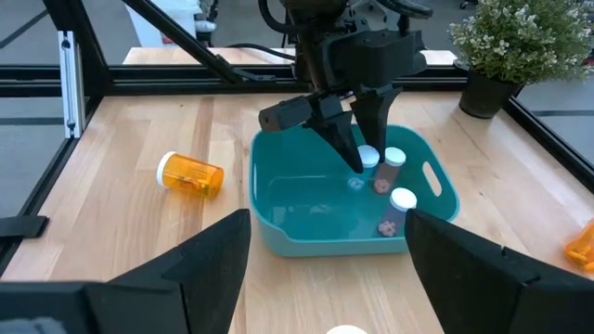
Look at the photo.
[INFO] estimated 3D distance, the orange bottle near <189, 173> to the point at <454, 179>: 0.354 meters
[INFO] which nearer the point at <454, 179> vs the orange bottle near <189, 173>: The orange bottle near <189, 173>
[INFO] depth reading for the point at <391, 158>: 0.350 meters
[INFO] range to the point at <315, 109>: 0.277 meters
